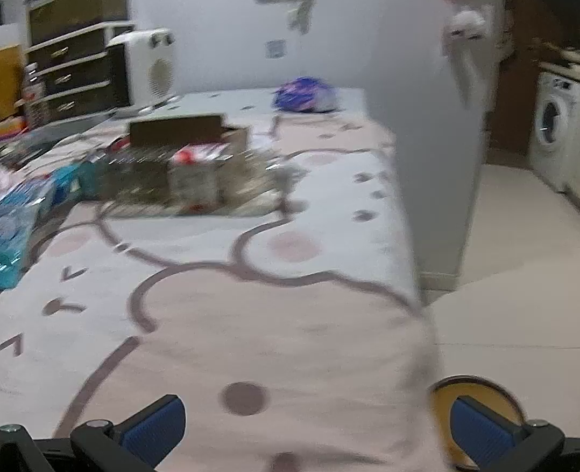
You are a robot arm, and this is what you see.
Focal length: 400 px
Query: Estimate the distance from the camera to the crinkled teal plastic packet at (x=4, y=236). Answer in a sentence.
Result: The crinkled teal plastic packet at (x=4, y=236) has a depth from the camera of 332 millimetres.
Query: How much distance lies between the open brown cardboard box at (x=186, y=136) and the crinkled teal plastic packet at (x=4, y=236), point to point? Answer in a sentence.
Result: The straight-line distance between the open brown cardboard box at (x=186, y=136) and the crinkled teal plastic packet at (x=4, y=236) is 228 millimetres.
Query: What's the distance from my viewpoint to the point at (x=342, y=37)? Answer in a sentence.
Result: The camera sees the point at (x=342, y=37) at a depth of 1129 millimetres.
